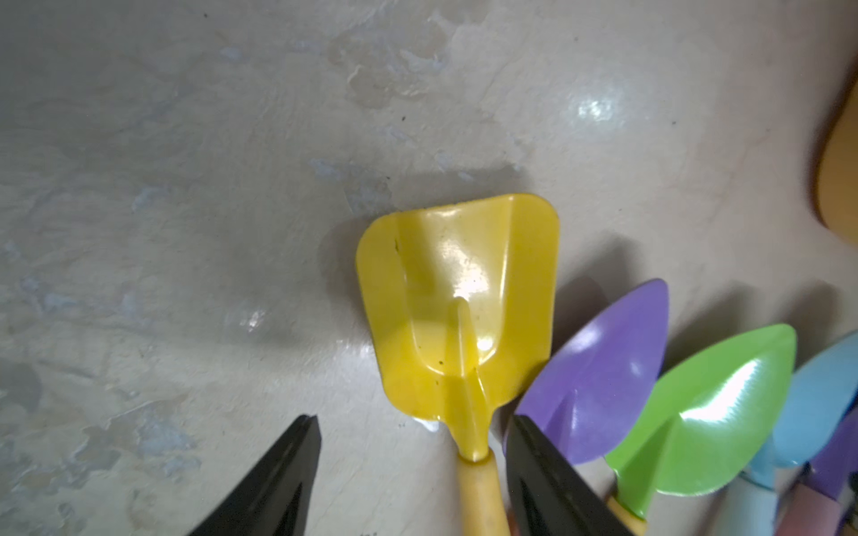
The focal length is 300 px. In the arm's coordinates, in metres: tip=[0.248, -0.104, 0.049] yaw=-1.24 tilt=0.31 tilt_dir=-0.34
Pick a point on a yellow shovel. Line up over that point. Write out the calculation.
Yellow shovel: at (457, 266)
Spot straight below the gripper: (404, 386)
Offset right in the image ≈ 0.022 m
Offset up in the image ≈ 0.042 m
Image right, in the arm's axes = (cos(yaw), sin(yaw)) = (cos(-1.24), sin(-1.24)) = (0.325, -0.946)
Image up, in the arm's axes = (-sin(yaw), cos(yaw)) = (0.946, 0.325)
Move = offset right × image right + offset up × image up = 0.022 × (0.325, -0.946) + 0.042 × (0.946, 0.325) = (0.047, -0.007) m
Goal = tip + move = (0.248, -0.104) + (0.047, -0.007) = (0.295, -0.111) m
Distance to move = √(0.047² + (-0.007)²) = 0.048 m
Lined up before the move (within 0.02 m)? 0.048 ≥ 0.02, so no
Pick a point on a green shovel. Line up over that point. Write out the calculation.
Green shovel: at (701, 430)
Spot straight below the gripper: (404, 386)
Offset right in the image ≈ 0.157 m
Offset up in the image ≈ -0.047 m
Image right, in the arm's axes = (cos(yaw), sin(yaw)) = (cos(-1.24), sin(-1.24)) = (0.325, -0.946)
Image up, in the arm's axes = (-sin(yaw), cos(yaw)) = (0.946, 0.325)
Move = offset right × image right + offset up × image up = 0.157 × (0.325, -0.946) + (-0.047) × (0.946, 0.325) = (0.007, -0.164) m
Goal = tip + move = (0.248, -0.104) + (0.007, -0.164) = (0.255, -0.268) m
Distance to move = √(0.007² + (-0.164)²) = 0.164 m
Lined up before the move (within 0.02 m)? 0.164 ≥ 0.02, so no
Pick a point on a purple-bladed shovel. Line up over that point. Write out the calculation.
Purple-bladed shovel: at (585, 397)
Spot straight below the gripper: (404, 386)
Offset right in the image ≈ 0.088 m
Offset up in the image ≈ -0.021 m
Image right, in the arm's axes = (cos(yaw), sin(yaw)) = (cos(-1.24), sin(-1.24)) = (0.325, -0.946)
Image up, in the arm's axes = (-sin(yaw), cos(yaw)) = (0.946, 0.325)
Move = offset right × image right + offset up × image up = 0.088 × (0.325, -0.946) + (-0.021) × (0.946, 0.325) = (0.009, -0.090) m
Goal = tip + move = (0.248, -0.104) + (0.009, -0.090) = (0.257, -0.194) m
Distance to move = √(0.009² + (-0.090)²) = 0.090 m
Lined up before the move (within 0.02 m)? 0.090 ≥ 0.02, so no
